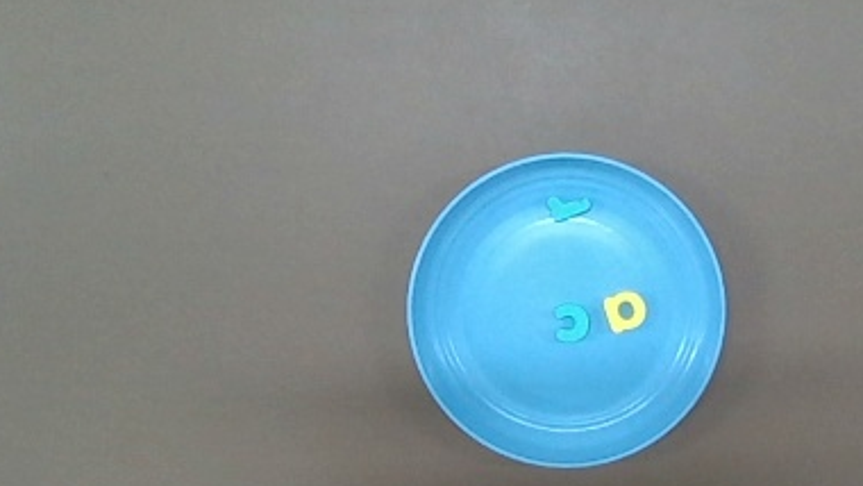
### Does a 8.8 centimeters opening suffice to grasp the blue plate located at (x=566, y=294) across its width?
Nope.

